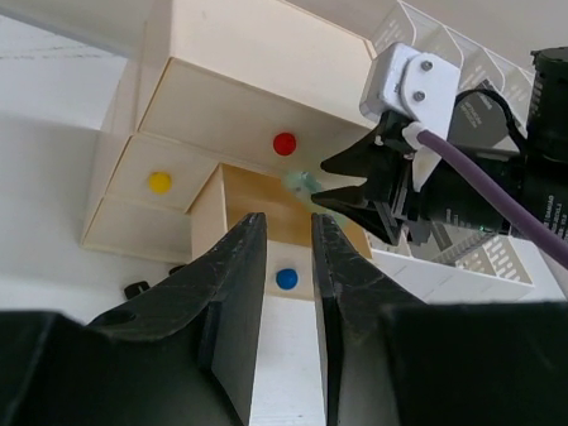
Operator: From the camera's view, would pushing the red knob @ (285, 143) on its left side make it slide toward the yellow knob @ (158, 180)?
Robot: no
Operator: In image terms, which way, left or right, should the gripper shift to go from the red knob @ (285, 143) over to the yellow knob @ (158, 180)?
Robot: left
